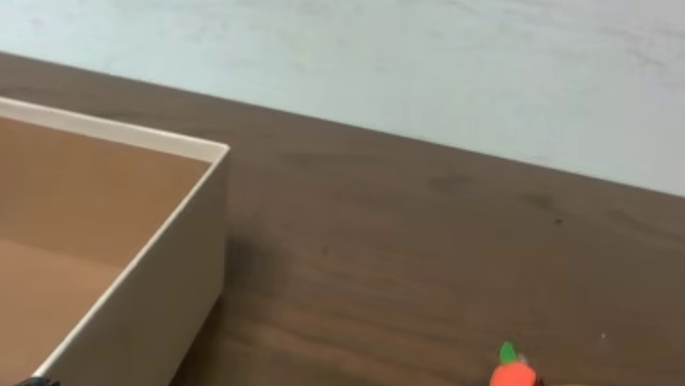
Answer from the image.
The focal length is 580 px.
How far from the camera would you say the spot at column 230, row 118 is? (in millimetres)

586

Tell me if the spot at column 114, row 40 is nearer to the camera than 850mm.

Yes

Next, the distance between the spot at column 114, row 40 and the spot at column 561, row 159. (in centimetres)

47.5

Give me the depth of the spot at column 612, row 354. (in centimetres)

36.4

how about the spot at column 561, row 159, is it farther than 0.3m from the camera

Yes

